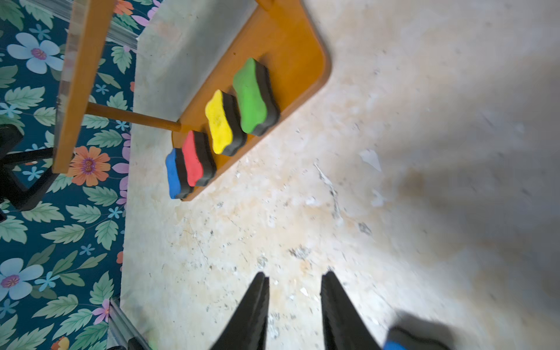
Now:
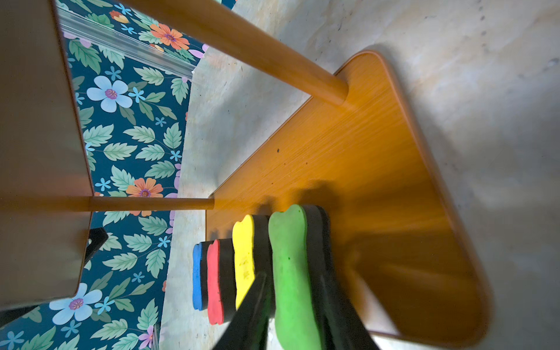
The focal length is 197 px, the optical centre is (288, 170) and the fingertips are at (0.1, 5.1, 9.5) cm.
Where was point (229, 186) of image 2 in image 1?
[194, 104]
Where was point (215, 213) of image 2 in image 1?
[182, 133]
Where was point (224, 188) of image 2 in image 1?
[189, 109]
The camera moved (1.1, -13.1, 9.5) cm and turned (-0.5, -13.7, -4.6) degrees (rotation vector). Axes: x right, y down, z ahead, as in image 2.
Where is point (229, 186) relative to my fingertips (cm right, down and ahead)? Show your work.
Match in image 1: (194, 104)
Lens distortion: small, but non-square pixels can throw off triangulation
Estimated depth ≈ 24.7 cm
Right of the camera = (x − centre x) × depth / focal length = (229 − 288) × 24.7 / 197 = -7.4 cm
Down from the camera = (y − centre y) × depth / focal length = (186 − 170) × 24.7 / 197 = 2.0 cm
Offset = (right, down, depth) − fingertips = (-7.4, 2.0, 24.7) − (0.1, 5.1, 9.5) = (-7.5, -3.1, 15.2) cm
Between the fingers? no
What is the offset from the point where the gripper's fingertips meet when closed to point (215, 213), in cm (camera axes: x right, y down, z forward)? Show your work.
Match in image 1: (182, 133)
Lens distortion: small
Corrected for the turn = (182, 133) rotated by (0.5, 13.7, 4.6) degrees = (240, 129)
Shift in y = 129 − 213 = -84 px
Pixels from centre = 129 − 170 = -41 px
Depth = (focal length × move down − pixels from centre × move ahead) / shift = (197 × (-13.1) − (-41) × 9.5) / (-84) = (-2580.7 − (-389.5)) / (-84) = -2191.2 / (-84) = 26.1 cm
Right of the camera ≈ -9.6 cm
Down from the camera ≈ 5.4 cm
Offset = (right, down, depth) − fingertips = (-9.6, 5.4, 26.1) − (0.1, 5.1, 9.5) = (-9.7, 0.3, 16.6) cm
Between the fingers? no
